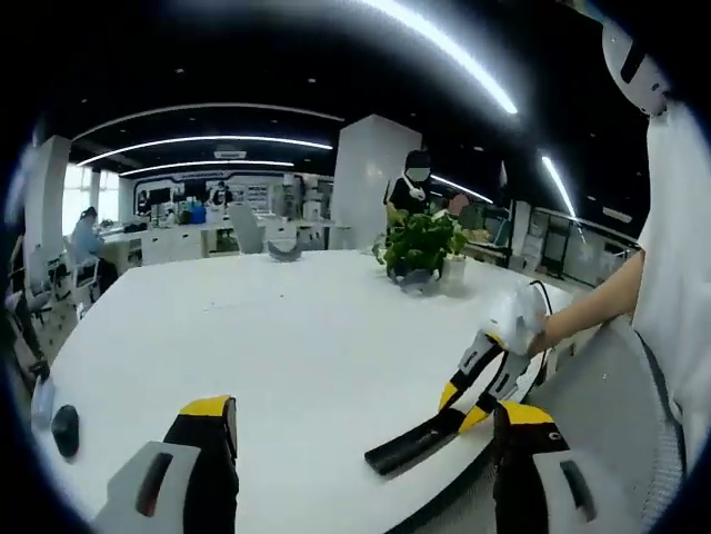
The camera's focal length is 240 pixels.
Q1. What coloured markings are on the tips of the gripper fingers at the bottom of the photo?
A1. Yellow patches on black

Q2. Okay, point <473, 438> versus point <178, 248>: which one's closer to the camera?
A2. point <473, 438>

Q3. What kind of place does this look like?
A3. It looks like an open office or workshop with desks and a dark ceiling.

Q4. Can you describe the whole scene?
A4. A large white table fills the middle of the view, with a leafy plant on it and a dark, flat object near the front edge. Someone on the right holds a gripper against the dark object, while two more gripper fingers show at the bottom. Other people and desks are in the background under long strip lights.

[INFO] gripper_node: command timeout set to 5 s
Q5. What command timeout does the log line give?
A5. 5 s

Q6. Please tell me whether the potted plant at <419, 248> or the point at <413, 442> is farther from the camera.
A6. the potted plant

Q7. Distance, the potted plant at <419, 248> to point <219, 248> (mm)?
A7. around 2854 mm

